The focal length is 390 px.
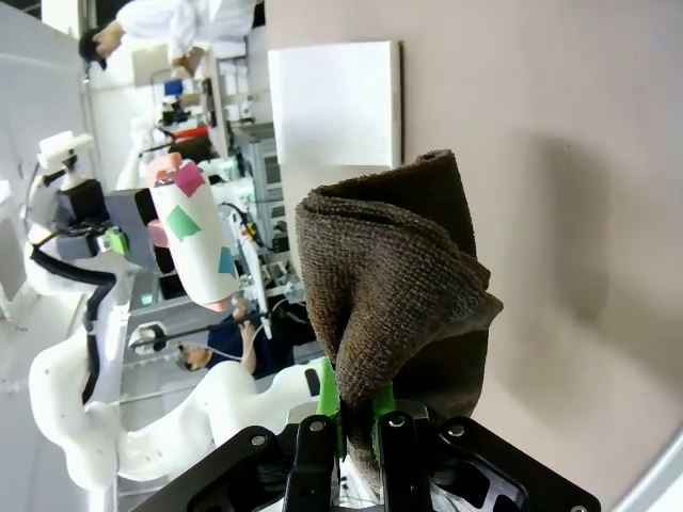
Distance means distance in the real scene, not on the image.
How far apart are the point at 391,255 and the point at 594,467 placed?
0.20 meters

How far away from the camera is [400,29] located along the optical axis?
270 mm

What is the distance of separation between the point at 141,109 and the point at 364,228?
582.2 cm

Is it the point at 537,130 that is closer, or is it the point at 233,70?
the point at 537,130

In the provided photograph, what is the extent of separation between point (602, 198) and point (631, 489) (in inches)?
6.43

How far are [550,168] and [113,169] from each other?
6.00 metres

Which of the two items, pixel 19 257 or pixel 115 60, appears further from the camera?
pixel 115 60

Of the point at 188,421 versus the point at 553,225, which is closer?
the point at 553,225

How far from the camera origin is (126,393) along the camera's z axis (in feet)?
11.60

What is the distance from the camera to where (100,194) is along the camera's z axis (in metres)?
0.43

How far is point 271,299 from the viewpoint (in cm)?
233.7

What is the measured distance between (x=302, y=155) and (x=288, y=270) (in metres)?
2.07

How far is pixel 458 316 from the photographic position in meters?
0.12

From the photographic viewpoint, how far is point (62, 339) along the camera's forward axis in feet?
8.23

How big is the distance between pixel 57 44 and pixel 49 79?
602mm

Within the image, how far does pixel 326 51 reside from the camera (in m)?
0.29

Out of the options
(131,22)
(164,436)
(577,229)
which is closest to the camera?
(577,229)

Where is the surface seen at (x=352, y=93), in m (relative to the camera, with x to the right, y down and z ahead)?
(0.009, -0.139, 0.300)

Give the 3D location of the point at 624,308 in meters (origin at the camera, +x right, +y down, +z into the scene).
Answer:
(0.137, 0.022, 0.152)

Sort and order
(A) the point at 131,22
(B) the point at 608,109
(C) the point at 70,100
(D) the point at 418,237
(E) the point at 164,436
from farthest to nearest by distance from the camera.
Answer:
(C) the point at 70,100, (A) the point at 131,22, (E) the point at 164,436, (B) the point at 608,109, (D) the point at 418,237

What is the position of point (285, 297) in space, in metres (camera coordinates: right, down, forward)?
(-0.347, 0.210, 2.387)

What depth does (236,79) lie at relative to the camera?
4532 millimetres

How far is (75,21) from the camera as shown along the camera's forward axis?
3552 mm
